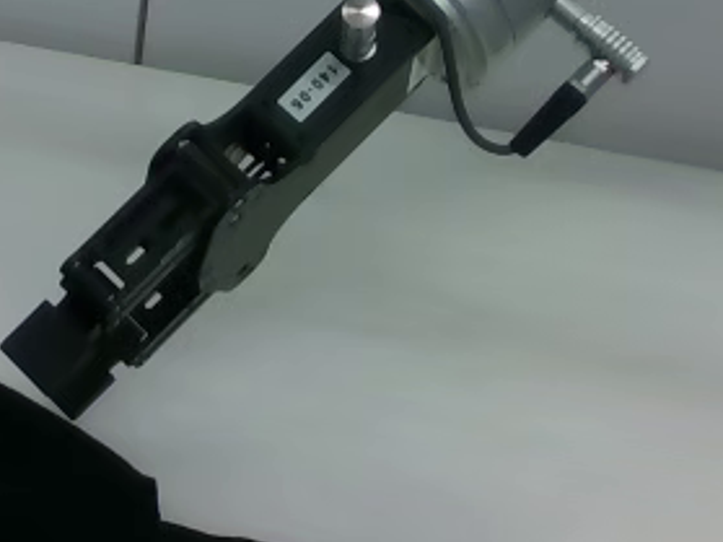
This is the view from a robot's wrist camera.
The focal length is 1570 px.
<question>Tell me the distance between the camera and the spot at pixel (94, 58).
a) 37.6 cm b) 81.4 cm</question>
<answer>b</answer>
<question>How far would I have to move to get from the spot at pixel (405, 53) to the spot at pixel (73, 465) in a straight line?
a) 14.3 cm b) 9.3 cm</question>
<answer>a</answer>
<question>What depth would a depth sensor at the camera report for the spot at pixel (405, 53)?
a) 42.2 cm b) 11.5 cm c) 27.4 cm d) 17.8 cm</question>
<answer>a</answer>
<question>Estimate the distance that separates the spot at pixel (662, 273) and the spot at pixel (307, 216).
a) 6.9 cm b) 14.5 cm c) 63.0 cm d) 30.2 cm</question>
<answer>b</answer>
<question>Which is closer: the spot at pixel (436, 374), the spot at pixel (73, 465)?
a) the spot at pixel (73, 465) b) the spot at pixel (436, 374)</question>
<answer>a</answer>
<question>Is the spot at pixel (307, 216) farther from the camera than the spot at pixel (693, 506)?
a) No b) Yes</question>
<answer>b</answer>
